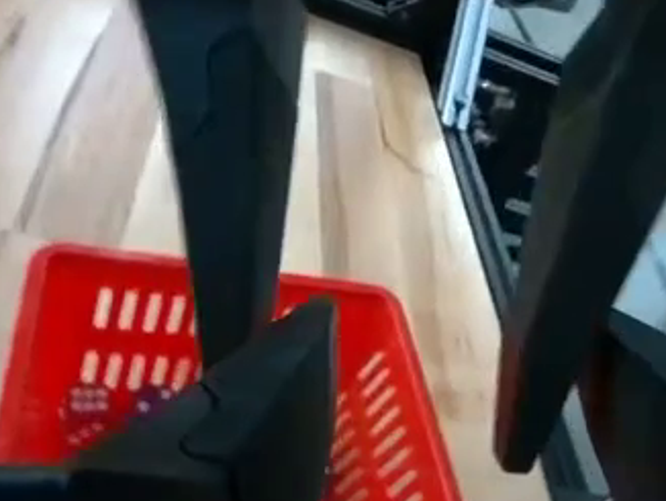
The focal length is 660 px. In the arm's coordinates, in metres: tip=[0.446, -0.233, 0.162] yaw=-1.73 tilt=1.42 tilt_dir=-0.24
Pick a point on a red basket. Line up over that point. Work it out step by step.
Red basket: at (107, 315)
Where the gripper would land: (455, 333)
Offset right in the picture ≈ -0.060 m
Offset up in the picture ≈ 0.072 m
Picture right, in the arm's axes = (cos(yaw), sin(yaw)) = (cos(-1.73), sin(-1.73)) = (-0.159, -0.987)
Picture up, in the arm's axes = (-sin(yaw), cos(yaw)) = (0.987, -0.159)
Move = offset right × picture right + offset up × picture up = -0.060 × (-0.159, -0.987) + 0.072 × (0.987, -0.159) = (0.081, 0.048) m
New position = tip + move = (0.446, -0.233) + (0.081, 0.048) = (0.527, -0.185) m
Distance to move = √(0.081² + 0.048²) = 0.094 m
Lined up before moving (within 0.02 m)? 0.094 ≥ 0.02, so no
